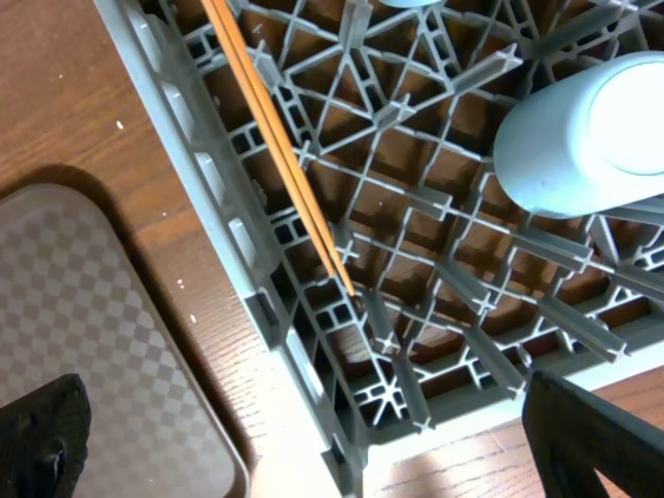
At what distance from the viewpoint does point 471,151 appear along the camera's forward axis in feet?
0.960

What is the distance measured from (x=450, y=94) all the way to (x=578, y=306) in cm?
17.2

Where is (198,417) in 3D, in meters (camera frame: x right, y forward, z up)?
(-0.105, 0.344, -0.131)

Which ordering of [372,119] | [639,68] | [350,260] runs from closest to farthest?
[639,68], [372,119], [350,260]

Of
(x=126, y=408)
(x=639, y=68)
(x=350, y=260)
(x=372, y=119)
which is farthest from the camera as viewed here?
(x=126, y=408)

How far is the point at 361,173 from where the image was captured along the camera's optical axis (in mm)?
294

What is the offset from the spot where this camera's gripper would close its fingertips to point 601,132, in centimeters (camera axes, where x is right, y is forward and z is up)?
(11.5, 9.2, 8.1)

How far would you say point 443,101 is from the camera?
0.290 metres

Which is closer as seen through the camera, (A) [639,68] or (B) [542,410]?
(B) [542,410]

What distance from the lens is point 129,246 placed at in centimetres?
32.0

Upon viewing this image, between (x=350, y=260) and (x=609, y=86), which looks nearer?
(x=609, y=86)

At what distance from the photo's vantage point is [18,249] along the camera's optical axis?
12.46 inches

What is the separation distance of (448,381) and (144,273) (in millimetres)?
238

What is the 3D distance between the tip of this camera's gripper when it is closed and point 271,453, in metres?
0.291

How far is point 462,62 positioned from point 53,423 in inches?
11.34

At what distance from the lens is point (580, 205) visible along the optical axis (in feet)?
0.712

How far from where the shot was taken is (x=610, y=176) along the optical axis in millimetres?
190

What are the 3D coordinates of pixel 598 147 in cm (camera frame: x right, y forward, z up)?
(10.6, 18.7, 4.1)

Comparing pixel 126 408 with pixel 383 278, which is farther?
pixel 126 408

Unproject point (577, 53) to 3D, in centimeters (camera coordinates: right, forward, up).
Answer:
(14.9, 28.3, 11.9)

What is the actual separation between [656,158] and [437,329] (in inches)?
6.97

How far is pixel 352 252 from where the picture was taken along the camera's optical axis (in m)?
0.285

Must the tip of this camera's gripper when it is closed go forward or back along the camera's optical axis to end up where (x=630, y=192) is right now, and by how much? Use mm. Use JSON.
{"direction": "forward", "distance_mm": 100}

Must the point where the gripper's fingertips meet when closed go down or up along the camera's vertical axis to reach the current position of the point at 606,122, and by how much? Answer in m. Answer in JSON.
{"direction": "up", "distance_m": 0.085}

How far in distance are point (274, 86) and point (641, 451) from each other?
264 millimetres

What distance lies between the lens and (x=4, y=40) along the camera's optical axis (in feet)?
0.955

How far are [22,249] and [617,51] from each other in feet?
1.396
